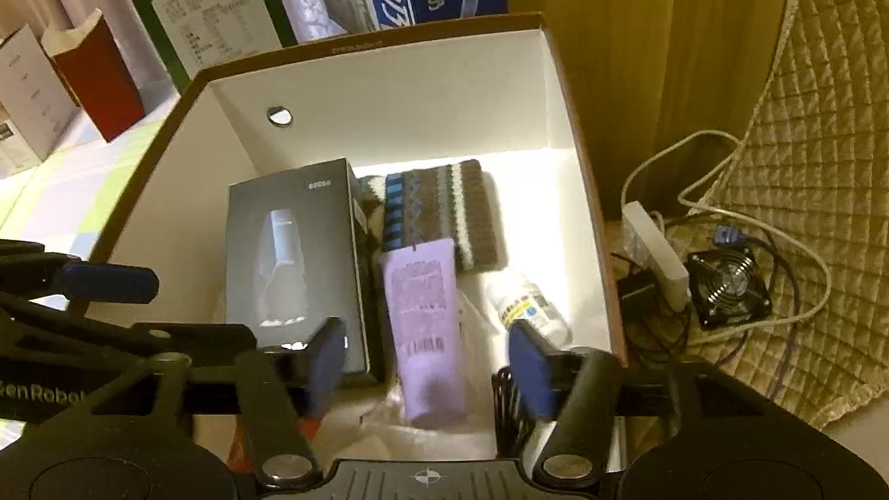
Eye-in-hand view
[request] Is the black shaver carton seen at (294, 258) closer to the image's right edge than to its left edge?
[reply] No.
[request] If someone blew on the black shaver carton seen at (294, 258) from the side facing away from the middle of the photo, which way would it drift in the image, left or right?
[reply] Right.
